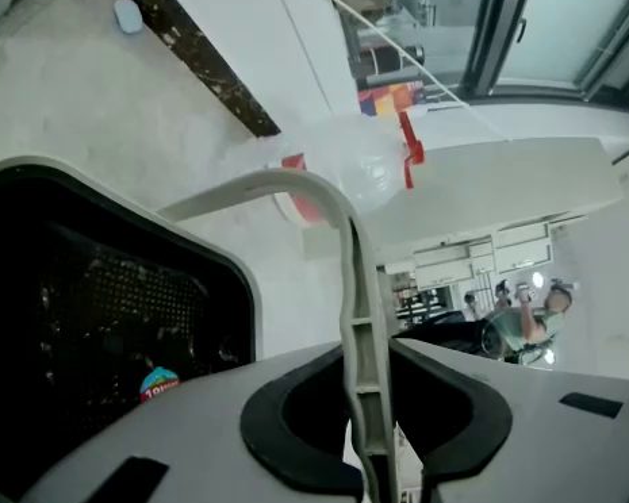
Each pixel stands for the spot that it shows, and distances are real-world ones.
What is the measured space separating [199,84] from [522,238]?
154.6 centimetres

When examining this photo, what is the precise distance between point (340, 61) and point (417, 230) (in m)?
0.66

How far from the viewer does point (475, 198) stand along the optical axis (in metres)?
0.66

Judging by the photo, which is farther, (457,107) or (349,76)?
(457,107)

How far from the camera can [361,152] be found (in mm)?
391

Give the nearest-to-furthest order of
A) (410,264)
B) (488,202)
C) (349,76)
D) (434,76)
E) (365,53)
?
1. (365,53)
2. (349,76)
3. (488,202)
4. (434,76)
5. (410,264)

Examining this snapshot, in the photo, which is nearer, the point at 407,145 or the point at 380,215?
the point at 407,145

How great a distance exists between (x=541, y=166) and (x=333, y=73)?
1.01 meters

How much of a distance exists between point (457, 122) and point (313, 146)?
813 mm

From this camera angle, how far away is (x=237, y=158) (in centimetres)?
46.6

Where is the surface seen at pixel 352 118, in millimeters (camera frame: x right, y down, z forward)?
(73, -296, 397)

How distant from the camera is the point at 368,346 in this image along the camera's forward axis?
0.09m

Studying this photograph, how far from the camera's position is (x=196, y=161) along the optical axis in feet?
1.43

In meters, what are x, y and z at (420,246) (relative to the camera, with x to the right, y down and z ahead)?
(0.485, -0.019, 0.861)

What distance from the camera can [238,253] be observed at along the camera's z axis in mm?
536

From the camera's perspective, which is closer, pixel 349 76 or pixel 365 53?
pixel 365 53

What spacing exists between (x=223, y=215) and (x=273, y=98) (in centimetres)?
37.1

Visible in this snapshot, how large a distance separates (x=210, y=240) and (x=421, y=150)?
0.53 metres

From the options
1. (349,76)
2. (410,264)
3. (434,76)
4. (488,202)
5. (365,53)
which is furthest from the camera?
(410,264)

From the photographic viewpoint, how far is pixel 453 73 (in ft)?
2.28

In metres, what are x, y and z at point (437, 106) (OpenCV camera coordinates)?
(0.485, -0.617, 0.633)

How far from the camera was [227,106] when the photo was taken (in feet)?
1.70

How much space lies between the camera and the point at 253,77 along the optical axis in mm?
446
